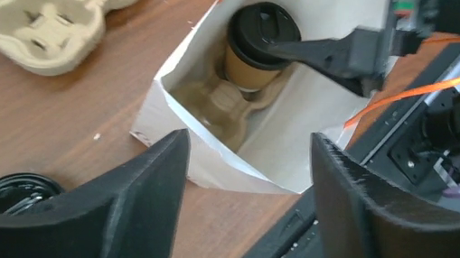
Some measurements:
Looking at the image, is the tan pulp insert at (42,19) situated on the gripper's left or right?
Left.
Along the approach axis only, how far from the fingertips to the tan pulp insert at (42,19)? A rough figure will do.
252 mm.
